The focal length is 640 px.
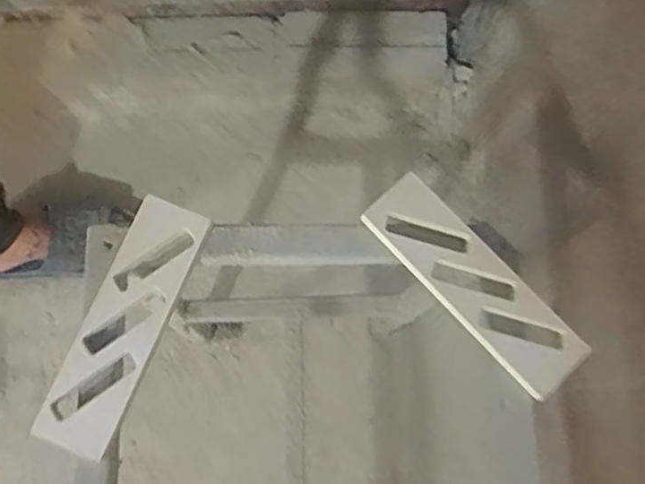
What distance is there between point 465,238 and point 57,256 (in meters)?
0.60

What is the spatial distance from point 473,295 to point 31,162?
0.70 m

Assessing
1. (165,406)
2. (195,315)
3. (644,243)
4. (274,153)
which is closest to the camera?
(644,243)

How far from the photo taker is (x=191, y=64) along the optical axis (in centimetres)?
81.9

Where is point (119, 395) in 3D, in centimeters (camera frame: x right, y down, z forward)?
(-10.8, 8.1, 33.9)

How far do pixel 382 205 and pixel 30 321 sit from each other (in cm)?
64.2

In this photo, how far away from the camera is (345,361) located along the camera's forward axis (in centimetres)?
81.7

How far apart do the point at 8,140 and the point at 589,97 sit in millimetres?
710

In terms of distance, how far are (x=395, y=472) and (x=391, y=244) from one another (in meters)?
0.51

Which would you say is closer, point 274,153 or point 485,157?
point 485,157

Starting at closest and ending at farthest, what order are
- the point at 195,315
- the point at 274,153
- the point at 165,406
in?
1. the point at 195,315
2. the point at 165,406
3. the point at 274,153

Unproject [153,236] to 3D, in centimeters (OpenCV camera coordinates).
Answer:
(-9.4, -0.3, 35.5)

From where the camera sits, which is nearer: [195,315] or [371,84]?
[195,315]

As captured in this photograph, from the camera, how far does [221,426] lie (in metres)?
0.80

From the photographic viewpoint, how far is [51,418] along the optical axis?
330 millimetres

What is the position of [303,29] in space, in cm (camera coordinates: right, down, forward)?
(-2.5, -27.7, 83.8)

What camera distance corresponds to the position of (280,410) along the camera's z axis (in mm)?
811

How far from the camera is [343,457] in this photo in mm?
792

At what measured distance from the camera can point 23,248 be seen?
0.79m

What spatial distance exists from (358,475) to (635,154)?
0.52 m

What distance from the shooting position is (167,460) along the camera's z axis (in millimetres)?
787

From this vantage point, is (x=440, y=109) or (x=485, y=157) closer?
(x=485, y=157)

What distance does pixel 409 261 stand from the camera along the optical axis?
0.36 metres
